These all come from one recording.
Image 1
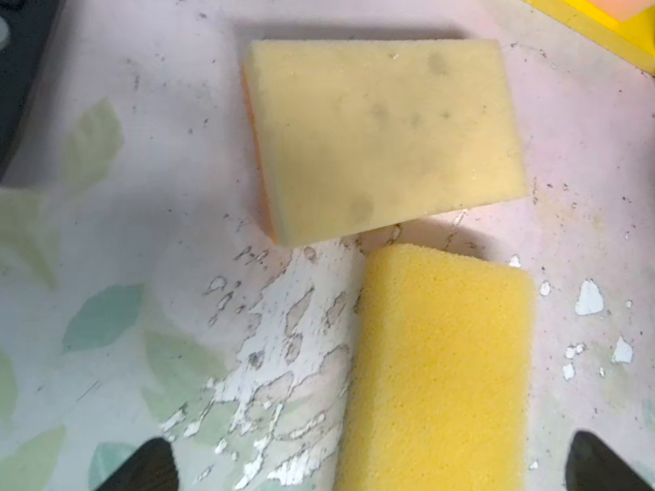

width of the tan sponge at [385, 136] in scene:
6.9 centimetres
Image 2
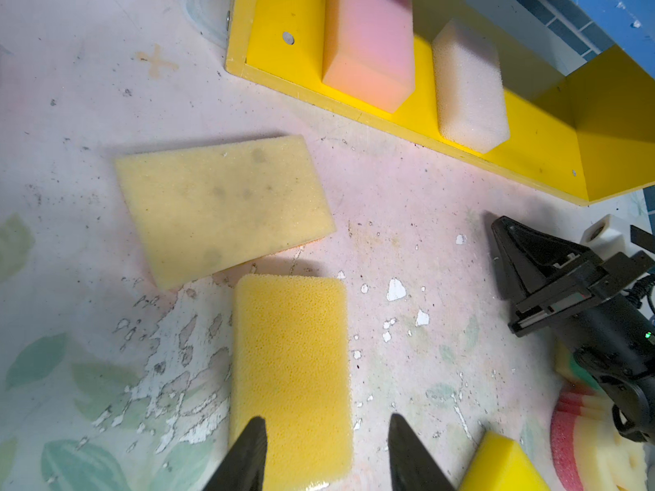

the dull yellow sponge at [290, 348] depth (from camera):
16.1 centimetres
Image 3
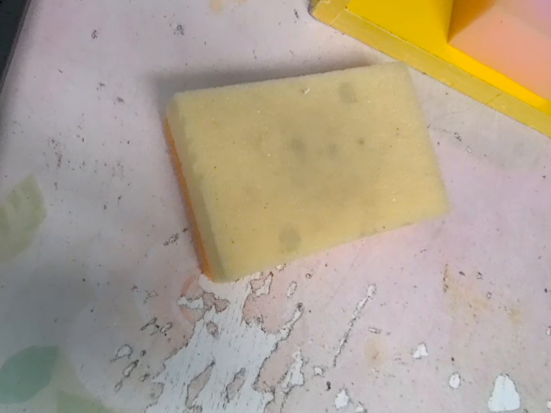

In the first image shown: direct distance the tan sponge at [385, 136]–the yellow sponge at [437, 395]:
9.3 centimetres
